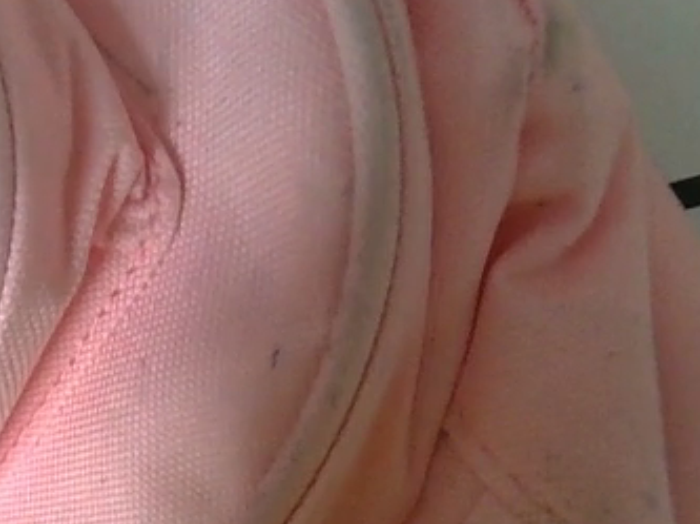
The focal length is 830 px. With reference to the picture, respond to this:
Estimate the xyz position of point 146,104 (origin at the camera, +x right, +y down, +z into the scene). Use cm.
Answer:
(-2.2, -1.7, 9.0)

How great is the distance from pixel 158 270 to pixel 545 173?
1.65 inches

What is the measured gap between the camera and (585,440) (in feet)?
0.278

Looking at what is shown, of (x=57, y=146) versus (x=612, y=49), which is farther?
(x=612, y=49)

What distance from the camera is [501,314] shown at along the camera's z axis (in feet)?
0.288

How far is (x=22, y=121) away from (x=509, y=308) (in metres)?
0.054

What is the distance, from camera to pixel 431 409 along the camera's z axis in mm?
89

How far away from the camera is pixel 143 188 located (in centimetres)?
8.8

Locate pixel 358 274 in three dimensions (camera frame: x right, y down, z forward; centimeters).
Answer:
(0.1, 0.1, 8.5)

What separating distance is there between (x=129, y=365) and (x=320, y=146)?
0.032 meters

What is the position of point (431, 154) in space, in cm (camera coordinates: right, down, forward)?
(0.8, -1.1, 8.7)

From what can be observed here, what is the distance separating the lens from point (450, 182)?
8.8 centimetres

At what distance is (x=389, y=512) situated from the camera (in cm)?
9.0

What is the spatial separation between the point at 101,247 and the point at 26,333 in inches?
0.49

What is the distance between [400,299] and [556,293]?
0.051ft

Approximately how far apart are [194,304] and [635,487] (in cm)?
4.8

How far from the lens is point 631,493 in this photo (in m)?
0.084

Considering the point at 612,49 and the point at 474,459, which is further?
the point at 612,49

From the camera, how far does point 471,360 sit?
3.50 inches

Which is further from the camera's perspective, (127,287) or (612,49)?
(612,49)

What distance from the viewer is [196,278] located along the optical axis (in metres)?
0.088
